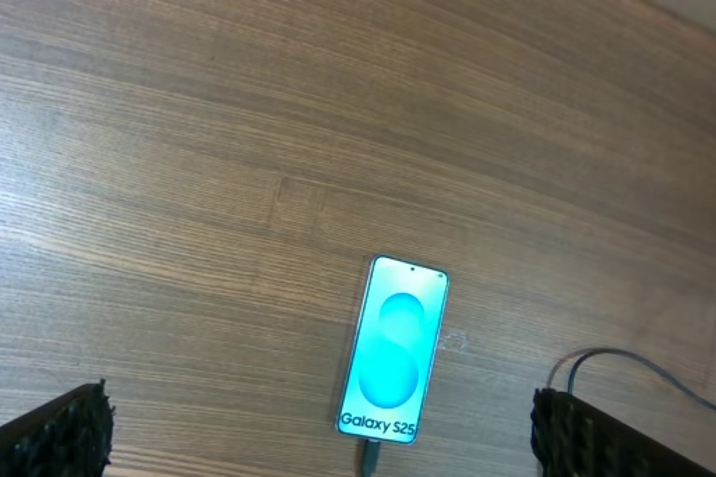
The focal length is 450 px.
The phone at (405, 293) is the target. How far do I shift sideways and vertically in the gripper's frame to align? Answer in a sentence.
The alignment correction needed for the phone at (405, 293) in the gripper's own frame is 6.2 cm right and 12.4 cm down.
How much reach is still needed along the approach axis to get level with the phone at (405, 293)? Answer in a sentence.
The forward distance from the fingertips along the approach axis to the phone at (405, 293) is 25.2 cm.
